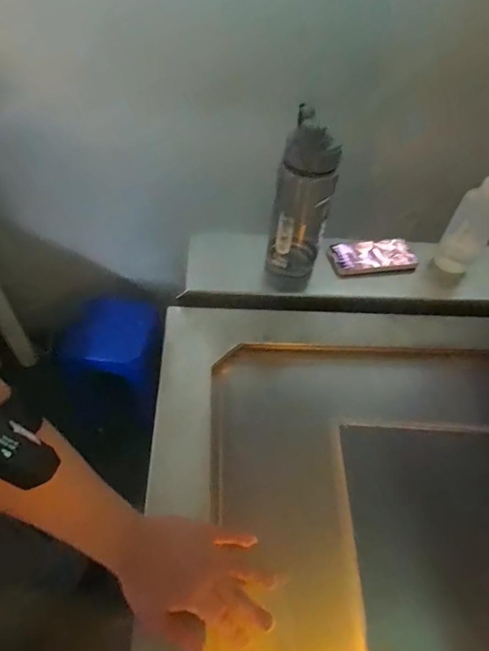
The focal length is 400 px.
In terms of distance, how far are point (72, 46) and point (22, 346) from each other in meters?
1.101

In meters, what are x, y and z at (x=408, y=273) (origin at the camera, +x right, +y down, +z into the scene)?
(0.320, -0.101, 0.778)

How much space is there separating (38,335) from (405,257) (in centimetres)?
149.1

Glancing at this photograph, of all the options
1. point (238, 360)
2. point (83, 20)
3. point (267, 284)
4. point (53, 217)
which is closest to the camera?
point (238, 360)

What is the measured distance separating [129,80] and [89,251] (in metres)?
0.656

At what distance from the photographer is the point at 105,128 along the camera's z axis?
136.9 centimetres

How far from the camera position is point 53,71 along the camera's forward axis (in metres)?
1.167

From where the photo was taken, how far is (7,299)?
1.593m

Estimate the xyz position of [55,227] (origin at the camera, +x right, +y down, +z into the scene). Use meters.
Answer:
(-0.727, -0.376, 1.554)

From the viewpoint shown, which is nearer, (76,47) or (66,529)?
(66,529)

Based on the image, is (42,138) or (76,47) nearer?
(76,47)

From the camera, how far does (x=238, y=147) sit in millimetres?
1596

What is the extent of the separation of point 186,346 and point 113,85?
42.52 inches

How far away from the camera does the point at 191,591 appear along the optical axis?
38.5 cm

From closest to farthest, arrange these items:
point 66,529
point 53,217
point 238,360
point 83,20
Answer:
point 66,529 → point 238,360 → point 83,20 → point 53,217

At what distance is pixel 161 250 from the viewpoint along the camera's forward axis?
172.2cm

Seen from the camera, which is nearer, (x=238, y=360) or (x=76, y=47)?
(x=238, y=360)

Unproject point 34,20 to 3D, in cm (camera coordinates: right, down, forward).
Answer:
(-52.8, -76.9, 102.6)

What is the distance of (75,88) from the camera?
1222 mm

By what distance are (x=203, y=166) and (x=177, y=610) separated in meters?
1.511

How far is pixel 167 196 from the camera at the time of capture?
1613 millimetres

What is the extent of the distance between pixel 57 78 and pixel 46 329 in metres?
0.938

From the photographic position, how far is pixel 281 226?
64.8 centimetres
